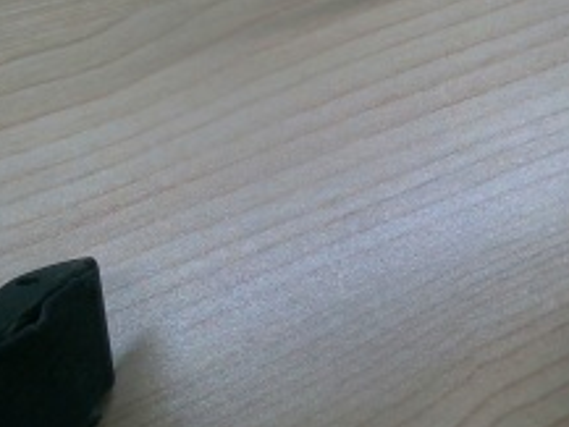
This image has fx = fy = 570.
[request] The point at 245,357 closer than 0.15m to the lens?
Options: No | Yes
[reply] Yes
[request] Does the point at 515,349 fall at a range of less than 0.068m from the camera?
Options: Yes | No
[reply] No
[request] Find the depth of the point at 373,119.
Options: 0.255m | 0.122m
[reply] 0.122m
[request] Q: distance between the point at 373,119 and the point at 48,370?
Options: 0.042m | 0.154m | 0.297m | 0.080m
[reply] 0.080m
